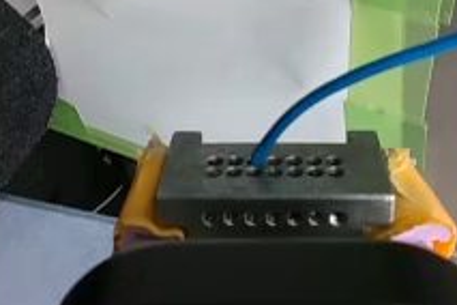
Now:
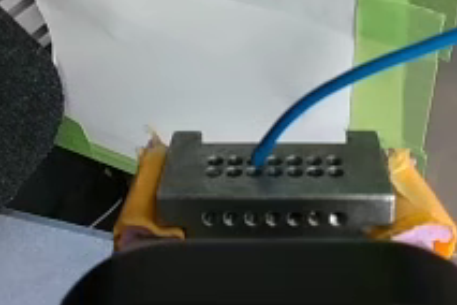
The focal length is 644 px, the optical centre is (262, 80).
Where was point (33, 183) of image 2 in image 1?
[32, 171]
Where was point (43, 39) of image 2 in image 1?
[36, 21]
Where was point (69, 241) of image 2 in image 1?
[66, 225]
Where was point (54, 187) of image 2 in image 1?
[54, 175]
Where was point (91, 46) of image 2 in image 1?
[83, 25]
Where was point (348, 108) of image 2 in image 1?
hidden
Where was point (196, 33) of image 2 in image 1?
[189, 6]
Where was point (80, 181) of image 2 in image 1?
[80, 169]
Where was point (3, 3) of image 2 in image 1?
out of view
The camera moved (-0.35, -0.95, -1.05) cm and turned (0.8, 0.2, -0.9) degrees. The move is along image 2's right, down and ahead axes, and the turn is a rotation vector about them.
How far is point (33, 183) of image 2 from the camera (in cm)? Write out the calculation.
Match in image 1: (32, 171)
Lens distortion: small
With the camera's turn undone = (32, 171) rotated by (-0.8, -0.2, 0.9) degrees = (28, 177)
Disparity in y = 177 − 183 = -6 px, too small to triangulate
Estimated depth ≈ 81.4 cm
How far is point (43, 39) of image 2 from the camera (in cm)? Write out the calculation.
Match in image 1: (36, 21)
Lens distortion: small
With the camera's turn undone = (36, 21) rotated by (-0.8, -0.2, 0.9) degrees = (35, 26)
Disparity in y = 26 − 39 = -13 px
Pixels from centre = 26 − 80 = -54 px
Depth = (focal length × move down − pixels from centre × move ahead) ÷ disparity = (644 × (-0.95) − (-54) × (-1.05)) ÷ (-13) = (-611.8 − 56.7) ÷ (-13) = -668.5 ÷ (-13) = 51.4 cm
